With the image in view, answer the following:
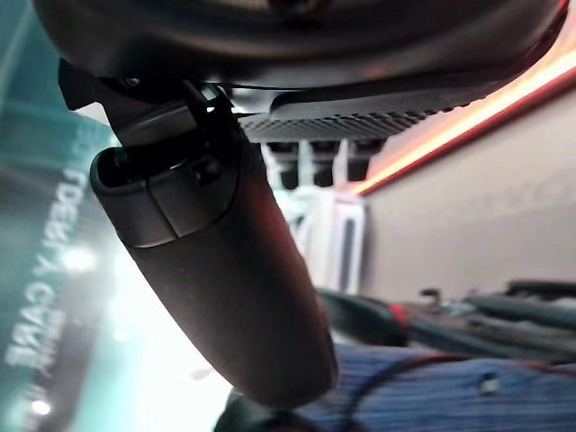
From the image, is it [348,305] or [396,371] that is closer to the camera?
[396,371]

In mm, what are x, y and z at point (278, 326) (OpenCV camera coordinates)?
(-2, 27, 72)

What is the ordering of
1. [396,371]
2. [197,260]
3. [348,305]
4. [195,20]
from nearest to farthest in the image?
1. [195,20]
2. [197,260]
3. [396,371]
4. [348,305]

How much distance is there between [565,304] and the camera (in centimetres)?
29.8

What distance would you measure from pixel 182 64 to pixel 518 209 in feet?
3.070

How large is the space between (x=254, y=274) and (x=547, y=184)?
0.891 metres

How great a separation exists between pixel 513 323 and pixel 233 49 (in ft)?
1.309

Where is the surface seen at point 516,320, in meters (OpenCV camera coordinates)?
(0.262, 0.109, 0.309)

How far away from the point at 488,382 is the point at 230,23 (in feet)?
0.772

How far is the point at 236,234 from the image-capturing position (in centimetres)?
6.2

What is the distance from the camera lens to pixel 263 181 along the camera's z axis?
0.066m

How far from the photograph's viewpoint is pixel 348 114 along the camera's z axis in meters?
0.064

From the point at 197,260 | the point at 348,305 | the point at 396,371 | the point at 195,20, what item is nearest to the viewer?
the point at 195,20

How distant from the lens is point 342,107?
2.35 inches

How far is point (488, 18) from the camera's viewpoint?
0.144ft

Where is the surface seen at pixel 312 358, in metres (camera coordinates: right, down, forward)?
(0.008, 0.039, 0.079)

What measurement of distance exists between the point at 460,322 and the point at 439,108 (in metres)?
0.343

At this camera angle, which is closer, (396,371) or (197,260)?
(197,260)

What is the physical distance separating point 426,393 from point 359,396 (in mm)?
44

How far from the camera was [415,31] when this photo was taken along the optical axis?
0.043 m

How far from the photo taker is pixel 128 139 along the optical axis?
0.055 m

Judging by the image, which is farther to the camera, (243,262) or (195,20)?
(243,262)

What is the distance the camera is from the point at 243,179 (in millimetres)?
61
